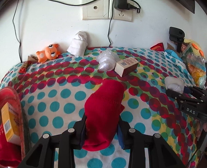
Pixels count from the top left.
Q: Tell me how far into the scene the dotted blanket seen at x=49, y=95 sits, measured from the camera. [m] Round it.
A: 0.17 meters
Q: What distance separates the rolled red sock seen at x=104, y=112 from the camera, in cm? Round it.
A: 9 centimeters
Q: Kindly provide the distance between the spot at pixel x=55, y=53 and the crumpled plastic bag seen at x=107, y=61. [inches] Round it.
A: 8 inches
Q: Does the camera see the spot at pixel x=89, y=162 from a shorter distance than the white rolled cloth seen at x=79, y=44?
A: Yep
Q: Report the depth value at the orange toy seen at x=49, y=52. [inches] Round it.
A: 9 inches
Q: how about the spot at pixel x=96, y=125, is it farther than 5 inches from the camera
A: Nope
